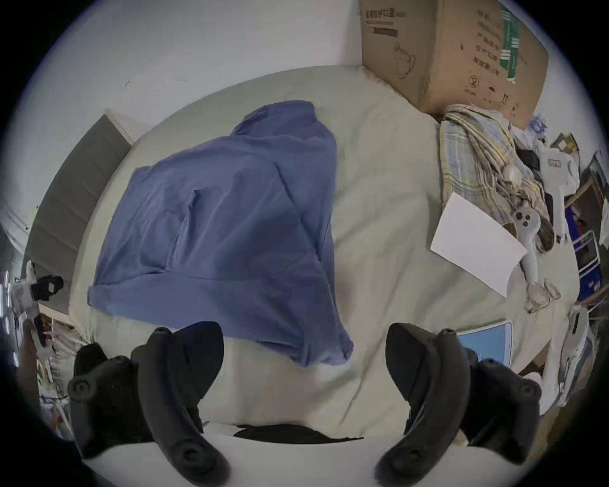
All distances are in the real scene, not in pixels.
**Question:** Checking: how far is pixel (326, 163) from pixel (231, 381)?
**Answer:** That's roughly 0.323 meters.

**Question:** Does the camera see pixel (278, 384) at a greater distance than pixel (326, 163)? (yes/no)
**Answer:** No.

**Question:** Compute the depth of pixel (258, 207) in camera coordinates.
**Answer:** Its depth is about 0.233 meters.

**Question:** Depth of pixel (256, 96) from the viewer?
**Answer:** Depth: 0.457 meters.

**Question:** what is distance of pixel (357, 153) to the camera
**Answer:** 0.266 meters.

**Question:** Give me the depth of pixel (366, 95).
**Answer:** Maybe 0.366 meters.

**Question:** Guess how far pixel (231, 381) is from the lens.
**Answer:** Somewhere near 0.161 meters.

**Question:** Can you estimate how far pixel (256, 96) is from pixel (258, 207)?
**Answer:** Somewhere around 0.508 meters.

